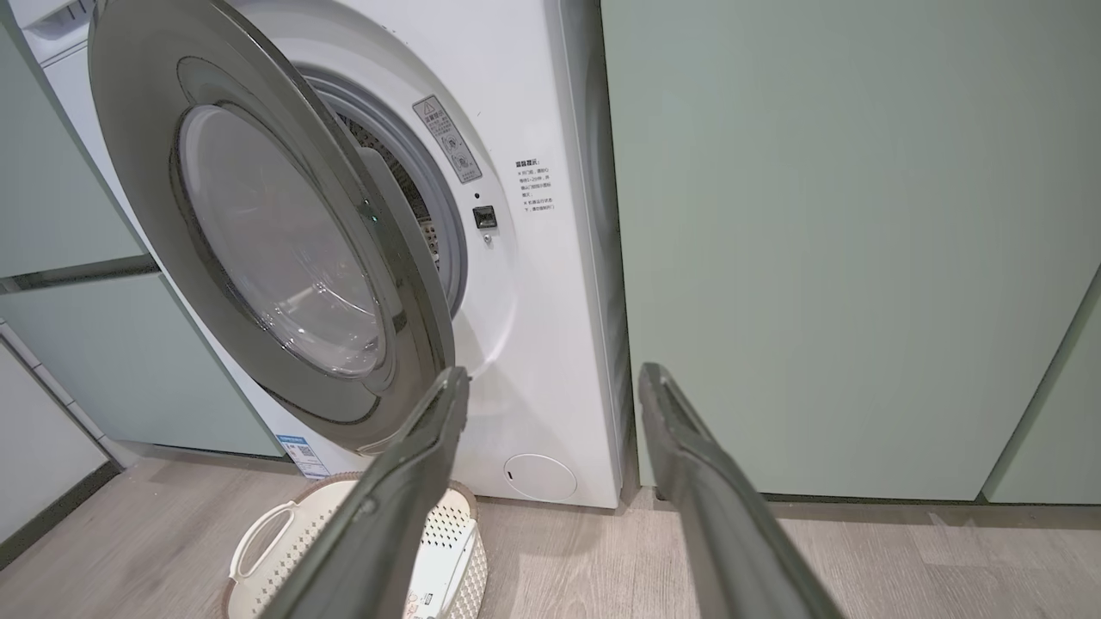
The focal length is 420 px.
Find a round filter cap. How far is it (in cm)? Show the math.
Position in the image: (540, 478)
Endpoints: (503, 472), (577, 483)
Apparent size = √((577 − 503)² + (483 − 472)²) = 75 px
Physical size ≈ 11.0 cm
Distance = focal length × physical size / apparent size = 420 × 11.0 / 75 = 61.6 cm
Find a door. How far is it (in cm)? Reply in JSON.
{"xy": [146, 173], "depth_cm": 43.6}
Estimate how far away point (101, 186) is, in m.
0.500
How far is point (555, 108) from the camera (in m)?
0.344
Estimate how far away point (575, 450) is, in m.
0.564
